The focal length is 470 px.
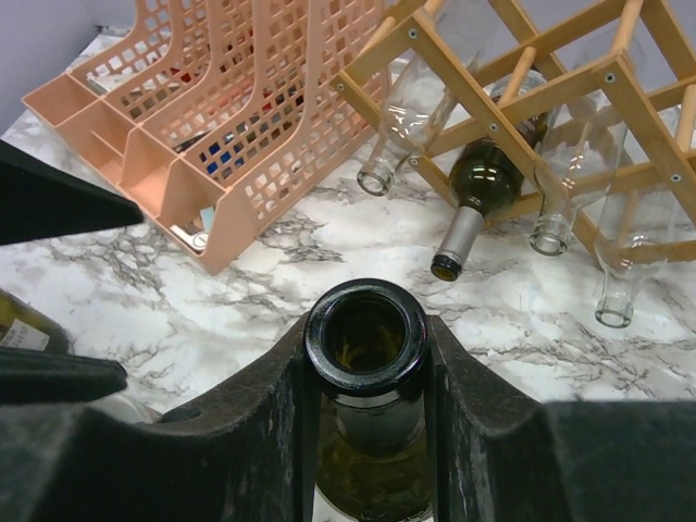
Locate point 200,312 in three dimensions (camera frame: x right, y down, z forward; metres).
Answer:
(-0.157, 0.056, 0.524)

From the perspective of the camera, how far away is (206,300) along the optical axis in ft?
1.75

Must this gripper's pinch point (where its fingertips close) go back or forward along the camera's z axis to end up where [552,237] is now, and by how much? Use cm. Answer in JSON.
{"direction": "forward", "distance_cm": 19.9}

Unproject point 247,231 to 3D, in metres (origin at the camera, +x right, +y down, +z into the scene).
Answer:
(-0.112, -0.034, 0.547)

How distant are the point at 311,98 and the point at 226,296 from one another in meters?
0.23

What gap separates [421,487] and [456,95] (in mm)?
322

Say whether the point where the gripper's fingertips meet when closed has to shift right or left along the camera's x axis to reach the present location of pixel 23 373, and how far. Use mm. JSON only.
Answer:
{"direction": "left", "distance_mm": 116}

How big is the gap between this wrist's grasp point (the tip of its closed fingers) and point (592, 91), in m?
0.29

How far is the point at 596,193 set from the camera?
373 millimetres

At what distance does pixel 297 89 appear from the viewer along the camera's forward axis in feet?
1.97

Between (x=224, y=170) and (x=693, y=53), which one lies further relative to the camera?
(x=224, y=170)

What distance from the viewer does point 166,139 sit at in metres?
0.60

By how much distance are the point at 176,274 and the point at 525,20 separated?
454 mm

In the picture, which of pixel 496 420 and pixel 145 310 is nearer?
pixel 496 420

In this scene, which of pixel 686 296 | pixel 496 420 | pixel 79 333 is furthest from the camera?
pixel 79 333

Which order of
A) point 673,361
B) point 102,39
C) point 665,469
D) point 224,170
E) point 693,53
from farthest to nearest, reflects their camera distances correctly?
1. point 102,39
2. point 224,170
3. point 673,361
4. point 693,53
5. point 665,469

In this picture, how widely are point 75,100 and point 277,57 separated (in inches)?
11.65

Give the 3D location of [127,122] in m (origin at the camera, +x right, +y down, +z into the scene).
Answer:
(-0.256, -0.162, 0.577)

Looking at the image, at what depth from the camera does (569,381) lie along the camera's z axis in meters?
0.43

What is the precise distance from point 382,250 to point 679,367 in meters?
0.32

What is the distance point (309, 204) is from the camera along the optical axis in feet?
1.91

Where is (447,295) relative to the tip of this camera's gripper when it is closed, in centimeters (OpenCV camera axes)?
(9.7, 1.7, 34.6)

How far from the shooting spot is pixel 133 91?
625mm

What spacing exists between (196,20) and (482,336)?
54.4 centimetres

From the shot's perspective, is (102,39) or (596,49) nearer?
(596,49)

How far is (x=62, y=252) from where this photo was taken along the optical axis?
0.59 meters

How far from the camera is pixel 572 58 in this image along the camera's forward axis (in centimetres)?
45.7
